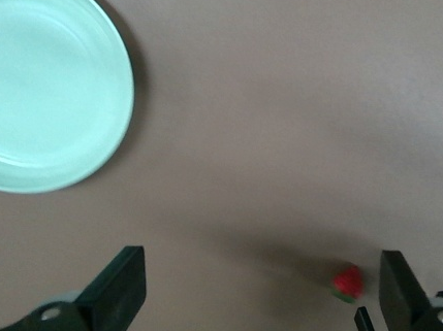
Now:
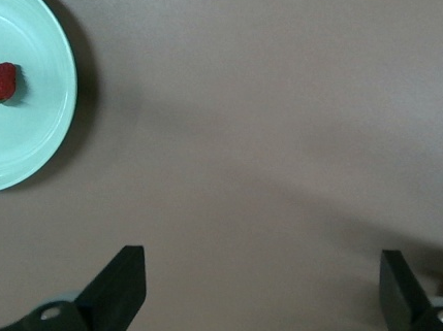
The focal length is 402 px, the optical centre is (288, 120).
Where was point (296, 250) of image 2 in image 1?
[324, 241]
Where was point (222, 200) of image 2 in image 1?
[261, 197]
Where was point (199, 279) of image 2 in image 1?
[236, 266]
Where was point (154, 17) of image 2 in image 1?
[207, 28]
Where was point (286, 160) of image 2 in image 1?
[321, 163]
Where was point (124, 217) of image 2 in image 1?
[170, 210]
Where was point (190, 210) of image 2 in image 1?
[231, 206]
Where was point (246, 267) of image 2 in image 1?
[278, 255]
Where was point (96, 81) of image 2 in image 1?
[148, 86]
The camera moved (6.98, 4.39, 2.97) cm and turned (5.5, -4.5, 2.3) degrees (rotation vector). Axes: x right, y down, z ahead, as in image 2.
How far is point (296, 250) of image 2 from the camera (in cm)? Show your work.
In image 1: (324, 241)
Lens distortion: small
With the camera's turn undone = (324, 241) rotated by (-5.5, 4.5, -2.3) degrees = (364, 284)
Disparity in x = 364 - 296 = 68 px
Pixels from centre = 364 - 288 = 76 px
Depth = (focal length * move right - pixels from centre * move ahead) / disparity = (402 * 6.98 - 76 * 2.97) / 68 = (2805.96 - 225.72) / 68 = 2580.24 / 68 = 37.9 cm
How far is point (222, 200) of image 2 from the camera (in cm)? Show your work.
In image 1: (261, 197)
Lens distortion: small
With the camera's turn undone = (261, 197) rotated by (-5.5, 4.5, -2.3) degrees = (296, 238)
Disparity in x = 296 - 222 = 74 px
Pixels from centre = 296 - 288 = 8 px
Depth = (focal length * move right - pixels from centre * move ahead) / disparity = (402 * 6.98 - 8 * 2.97) / 74 = (2805.96 - 23.76) / 74 = 2782.2 / 74 = 37.6 cm
